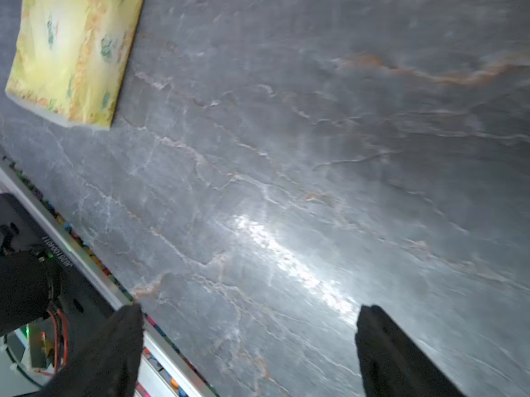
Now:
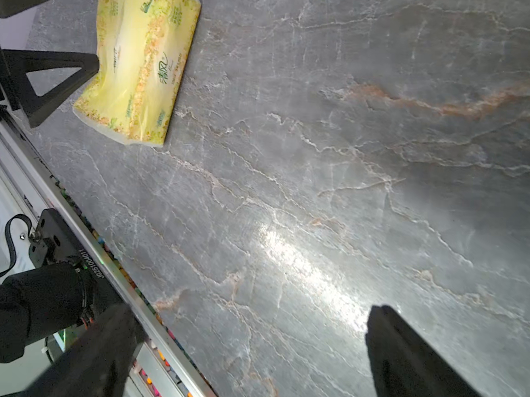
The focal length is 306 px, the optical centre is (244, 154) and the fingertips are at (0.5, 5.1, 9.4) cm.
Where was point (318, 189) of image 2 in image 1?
[312, 163]
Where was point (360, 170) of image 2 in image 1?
[356, 142]
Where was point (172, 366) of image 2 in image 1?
[153, 354]
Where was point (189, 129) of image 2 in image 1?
[169, 102]
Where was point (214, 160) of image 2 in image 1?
[198, 135]
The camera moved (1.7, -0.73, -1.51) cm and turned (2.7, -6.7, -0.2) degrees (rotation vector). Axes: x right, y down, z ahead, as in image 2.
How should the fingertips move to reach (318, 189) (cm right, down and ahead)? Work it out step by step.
In image 1: (312, 163)
Lens distortion: small
Without the rotation = (312, 163) rotated by (-2.7, 6.7, 0.2) degrees = (351, 178)
Parallax in x = 351 − 318 = 33 px
Pixels from centre = 351 − 244 = 107 px
Depth = (focal length × move right − pixels from centre × move ahead) ÷ parallax = (306 × 1.7 − 107 × (-1.51)) ÷ 33 = (520.2 − (-161.57)) ÷ 33 = 681.77 ÷ 33 = 20.7 cm
Right of the camera ≈ 5.0 cm
Down from the camera ≈ 2.2 cm
Offset = (right, down, depth) − fingertips = (5.0, 2.2, 20.7) − (0.5, 5.1, 9.4) = (4.5, -2.9, 11.3) cm
Between the fingers? no
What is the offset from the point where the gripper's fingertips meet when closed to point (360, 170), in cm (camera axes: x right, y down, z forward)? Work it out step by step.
In image 1: (356, 142)
Lens distortion: small
Without the rotation = (356, 142) rotated by (-2.7, 6.7, 0.2) degrees = (399, 157)
Parallax in x = 399 − 360 = 39 px
Pixels from centre = 399 − 244 = 155 px
Depth = (focal length × move right − pixels from centre × move ahead) ÷ parallax = (306 × 1.7 − 155 × (-1.51)) ÷ 39 = (520.2 − (-234.05)) ÷ 39 = 754.25 ÷ 39 = 19.3 cm
Right of the camera = (x − centre x) × depth ÷ focal length = (360 − 244) × 19.3 ÷ 306 = 7.3 cm
Down from the camera = (y − centre y) × depth ÷ focal length = (170 − 154) × 19.3 ÷ 306 = 1.0 cm
Offset = (right, down, depth) − fingertips = (7.3, 1.0, 19.3) − (0.5, 5.1, 9.4) = (6.8, -4.1, 9.9) cm
Between the fingers? no
